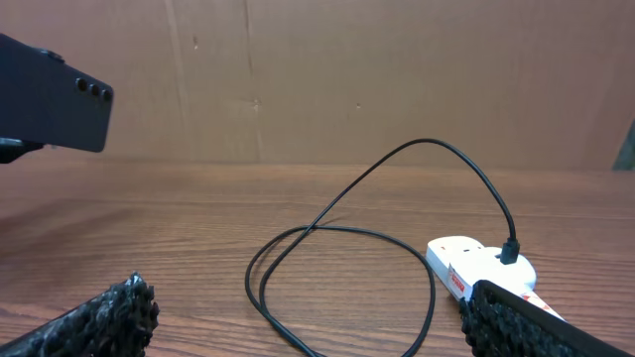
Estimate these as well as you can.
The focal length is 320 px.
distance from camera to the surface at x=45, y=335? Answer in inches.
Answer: 2.4 in
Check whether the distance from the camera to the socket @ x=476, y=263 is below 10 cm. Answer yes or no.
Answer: No
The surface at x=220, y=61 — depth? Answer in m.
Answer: 0.580 m
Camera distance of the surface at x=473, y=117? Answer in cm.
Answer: 57.3 cm
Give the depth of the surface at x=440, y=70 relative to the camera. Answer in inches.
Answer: 21.5 in
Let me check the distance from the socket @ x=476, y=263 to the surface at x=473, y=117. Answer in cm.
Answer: 36.2 cm
